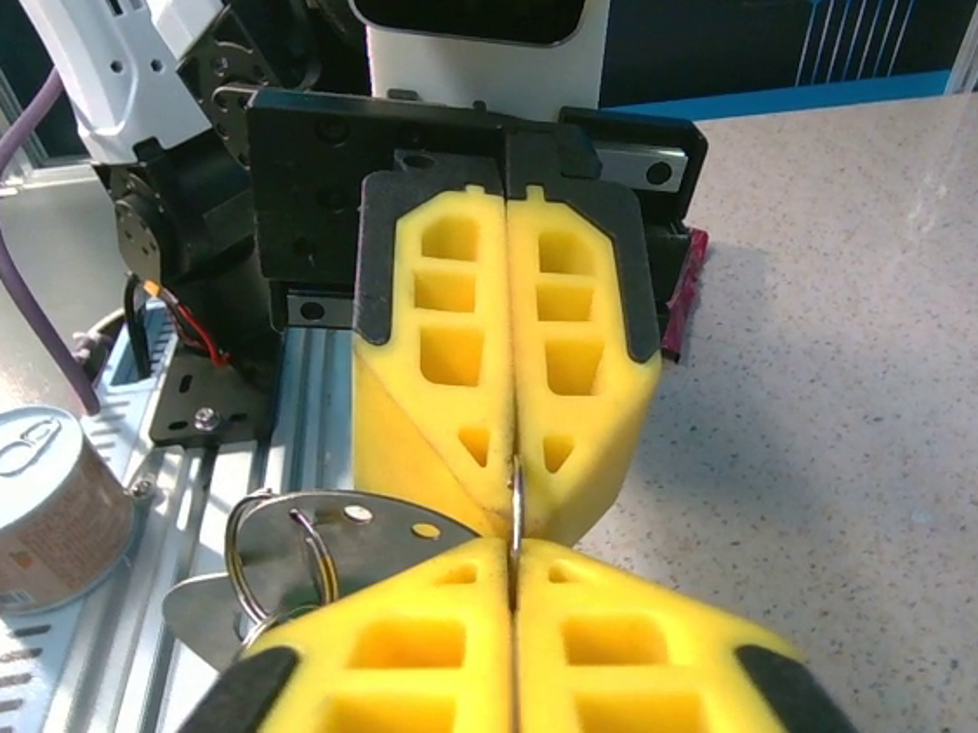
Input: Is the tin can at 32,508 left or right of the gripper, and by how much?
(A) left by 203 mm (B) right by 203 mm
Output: A
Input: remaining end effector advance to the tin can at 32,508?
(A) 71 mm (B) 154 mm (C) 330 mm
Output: B
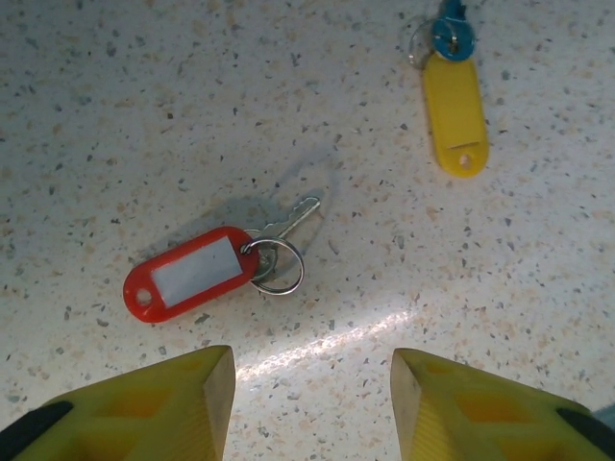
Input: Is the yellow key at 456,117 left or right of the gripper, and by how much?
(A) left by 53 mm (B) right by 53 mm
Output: B
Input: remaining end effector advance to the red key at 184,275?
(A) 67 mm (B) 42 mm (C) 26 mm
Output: B
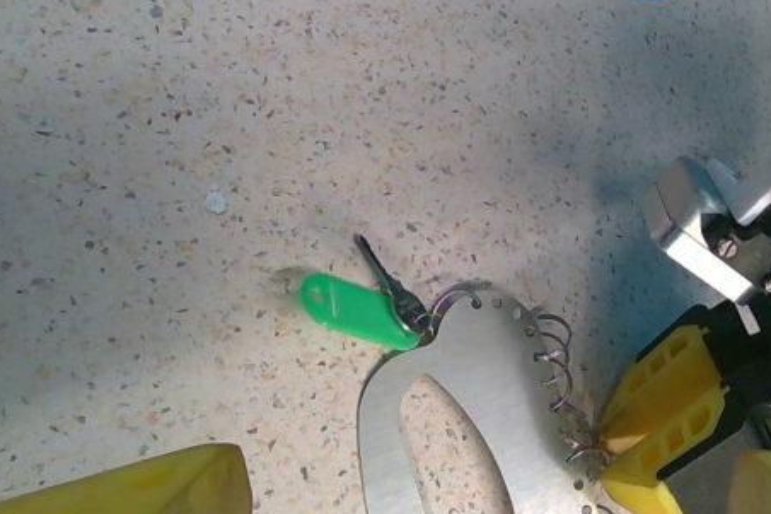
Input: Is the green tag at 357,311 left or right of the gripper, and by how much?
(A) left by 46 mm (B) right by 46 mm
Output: A
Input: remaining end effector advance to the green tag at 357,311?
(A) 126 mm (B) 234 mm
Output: A
